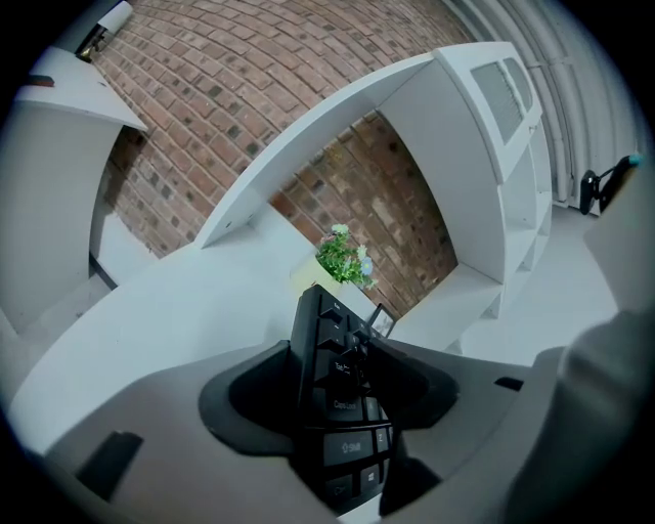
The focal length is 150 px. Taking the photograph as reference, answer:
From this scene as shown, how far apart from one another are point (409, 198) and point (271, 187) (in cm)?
48.8

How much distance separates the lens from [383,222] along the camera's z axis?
1.746 ft

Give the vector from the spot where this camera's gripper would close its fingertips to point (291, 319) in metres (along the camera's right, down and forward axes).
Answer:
(-0.066, 0.035, 0.115)

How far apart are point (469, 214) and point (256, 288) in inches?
23.46

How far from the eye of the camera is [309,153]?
28.8 centimetres

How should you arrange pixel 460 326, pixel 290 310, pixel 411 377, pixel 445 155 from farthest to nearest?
pixel 460 326
pixel 445 155
pixel 290 310
pixel 411 377

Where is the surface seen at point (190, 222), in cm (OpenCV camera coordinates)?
(-44.1, -12.7, 38.7)

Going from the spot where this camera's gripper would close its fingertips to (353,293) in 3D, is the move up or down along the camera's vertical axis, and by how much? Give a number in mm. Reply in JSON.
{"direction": "down", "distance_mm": 55}

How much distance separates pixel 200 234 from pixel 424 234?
0.714 metres

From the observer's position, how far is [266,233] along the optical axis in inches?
15.06

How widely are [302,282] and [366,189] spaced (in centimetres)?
36.9

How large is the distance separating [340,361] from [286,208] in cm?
44.4

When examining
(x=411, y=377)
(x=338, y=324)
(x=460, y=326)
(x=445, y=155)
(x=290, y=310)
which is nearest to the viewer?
(x=411, y=377)

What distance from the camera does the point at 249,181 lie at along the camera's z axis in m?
0.149

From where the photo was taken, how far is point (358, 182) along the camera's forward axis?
0.462m

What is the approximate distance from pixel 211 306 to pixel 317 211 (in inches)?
16.09

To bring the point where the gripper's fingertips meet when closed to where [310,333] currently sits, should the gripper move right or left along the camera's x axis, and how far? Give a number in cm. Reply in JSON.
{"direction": "left", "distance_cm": 2.1}

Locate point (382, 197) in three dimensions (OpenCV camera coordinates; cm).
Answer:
(18.2, -22.6, 49.5)

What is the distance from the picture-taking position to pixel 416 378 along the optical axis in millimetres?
60

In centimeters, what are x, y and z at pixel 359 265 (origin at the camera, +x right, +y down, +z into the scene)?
(6.2, 0.7, 31.1)

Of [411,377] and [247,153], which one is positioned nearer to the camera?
[411,377]

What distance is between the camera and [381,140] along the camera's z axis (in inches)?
16.51

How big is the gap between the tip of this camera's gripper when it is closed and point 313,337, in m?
0.020

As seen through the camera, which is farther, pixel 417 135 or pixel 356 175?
pixel 356 175

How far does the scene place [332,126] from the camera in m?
0.206

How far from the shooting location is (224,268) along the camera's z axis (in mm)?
179

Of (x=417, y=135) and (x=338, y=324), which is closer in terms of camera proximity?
(x=338, y=324)
